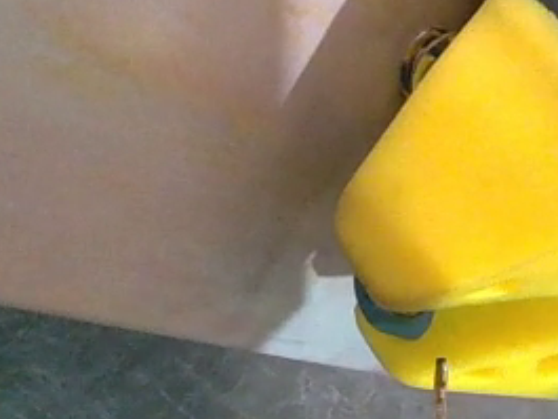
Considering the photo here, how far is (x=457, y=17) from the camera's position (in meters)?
0.13

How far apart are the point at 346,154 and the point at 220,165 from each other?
0.02 meters

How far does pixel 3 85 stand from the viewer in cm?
8.6

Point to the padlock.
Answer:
(396, 325)

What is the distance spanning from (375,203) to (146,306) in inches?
1.46

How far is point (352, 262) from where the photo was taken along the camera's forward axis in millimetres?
99

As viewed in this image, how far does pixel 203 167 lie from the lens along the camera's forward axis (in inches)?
4.24

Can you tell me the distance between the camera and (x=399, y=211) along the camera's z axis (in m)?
0.09

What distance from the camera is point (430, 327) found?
0.11m

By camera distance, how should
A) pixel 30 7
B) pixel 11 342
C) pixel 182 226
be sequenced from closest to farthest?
pixel 30 7
pixel 182 226
pixel 11 342

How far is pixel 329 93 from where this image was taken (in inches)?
4.60

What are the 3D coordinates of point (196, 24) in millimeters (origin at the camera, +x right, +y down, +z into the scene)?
(-9, -21, 97)

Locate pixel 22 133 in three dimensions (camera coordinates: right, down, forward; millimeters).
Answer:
(-26, -8, 89)

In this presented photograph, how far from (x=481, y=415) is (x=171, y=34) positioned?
0.906 feet

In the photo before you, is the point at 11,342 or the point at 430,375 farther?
the point at 11,342

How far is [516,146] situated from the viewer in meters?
0.09

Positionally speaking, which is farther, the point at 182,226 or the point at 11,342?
the point at 11,342

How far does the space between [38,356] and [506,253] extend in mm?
178
